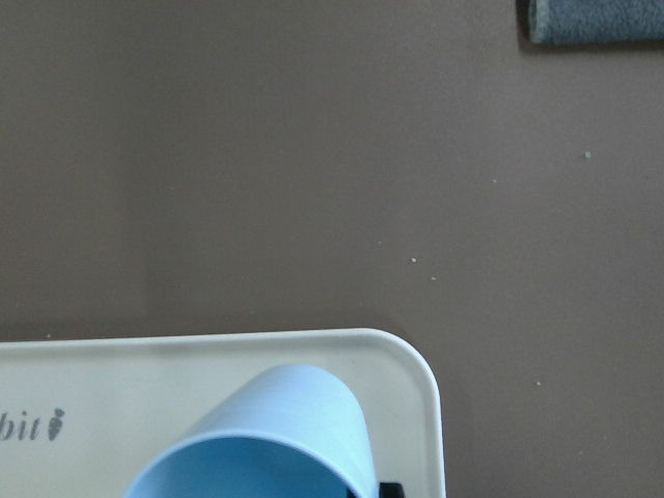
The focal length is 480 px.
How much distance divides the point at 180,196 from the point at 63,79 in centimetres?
9.0

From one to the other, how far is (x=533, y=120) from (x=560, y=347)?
10.9cm

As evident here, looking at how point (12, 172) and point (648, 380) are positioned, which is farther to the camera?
point (12, 172)

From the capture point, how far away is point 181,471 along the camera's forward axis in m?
0.17

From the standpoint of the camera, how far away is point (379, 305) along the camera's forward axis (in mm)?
236

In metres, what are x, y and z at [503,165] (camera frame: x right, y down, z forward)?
(0.082, -0.040, 0.232)

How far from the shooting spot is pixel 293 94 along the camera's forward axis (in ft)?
0.79

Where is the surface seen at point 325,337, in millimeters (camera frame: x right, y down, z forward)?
(-4, 44, 234)

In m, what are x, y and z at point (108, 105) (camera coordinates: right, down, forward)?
(-0.118, -0.074, 0.250)

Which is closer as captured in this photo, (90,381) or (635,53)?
(635,53)

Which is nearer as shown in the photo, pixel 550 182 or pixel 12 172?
pixel 550 182

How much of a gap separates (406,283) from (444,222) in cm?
3.5

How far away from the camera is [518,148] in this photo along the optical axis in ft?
0.76

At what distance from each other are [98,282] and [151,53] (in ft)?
0.40

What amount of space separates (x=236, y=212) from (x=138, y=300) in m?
0.07

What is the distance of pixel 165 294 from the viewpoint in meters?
0.25

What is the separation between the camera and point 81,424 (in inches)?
9.74

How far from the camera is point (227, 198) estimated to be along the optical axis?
0.801 ft

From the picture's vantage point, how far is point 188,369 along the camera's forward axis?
0.797 feet

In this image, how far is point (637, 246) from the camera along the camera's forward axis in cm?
22.6

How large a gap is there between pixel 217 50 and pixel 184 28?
0.070 feet
